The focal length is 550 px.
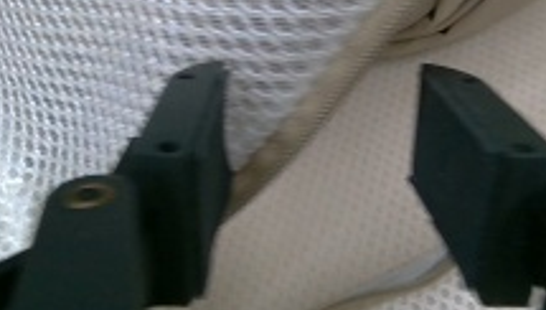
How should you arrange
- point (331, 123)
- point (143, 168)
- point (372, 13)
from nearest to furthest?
point (143, 168) < point (372, 13) < point (331, 123)

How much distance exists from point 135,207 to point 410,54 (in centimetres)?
15.0

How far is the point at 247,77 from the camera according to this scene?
124 millimetres

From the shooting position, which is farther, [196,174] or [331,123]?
[331,123]

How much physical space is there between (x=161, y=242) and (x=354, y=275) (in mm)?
108

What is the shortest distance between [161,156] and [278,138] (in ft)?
0.156

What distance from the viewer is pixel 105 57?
14.0 cm

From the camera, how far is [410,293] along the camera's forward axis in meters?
0.171

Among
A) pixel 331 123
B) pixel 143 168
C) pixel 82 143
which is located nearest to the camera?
pixel 143 168

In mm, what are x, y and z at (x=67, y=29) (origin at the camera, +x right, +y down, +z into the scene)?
(-54, -33, 145)

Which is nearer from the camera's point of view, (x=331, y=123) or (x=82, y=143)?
(x=82, y=143)

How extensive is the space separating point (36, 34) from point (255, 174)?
0.076 metres

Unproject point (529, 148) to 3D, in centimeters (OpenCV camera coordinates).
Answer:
(3.6, -0.1, 7.6)

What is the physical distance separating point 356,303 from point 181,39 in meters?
0.097

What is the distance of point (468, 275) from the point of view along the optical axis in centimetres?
8.4

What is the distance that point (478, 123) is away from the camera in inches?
3.26

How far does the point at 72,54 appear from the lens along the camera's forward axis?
14.5cm

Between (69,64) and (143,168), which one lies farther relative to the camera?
(69,64)

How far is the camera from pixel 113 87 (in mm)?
138

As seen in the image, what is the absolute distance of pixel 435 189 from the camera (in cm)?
9.5

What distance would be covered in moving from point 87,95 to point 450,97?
9.2 cm

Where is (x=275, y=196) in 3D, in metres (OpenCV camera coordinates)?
(0.001, 0.014, 0.192)

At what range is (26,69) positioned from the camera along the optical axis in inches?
5.99
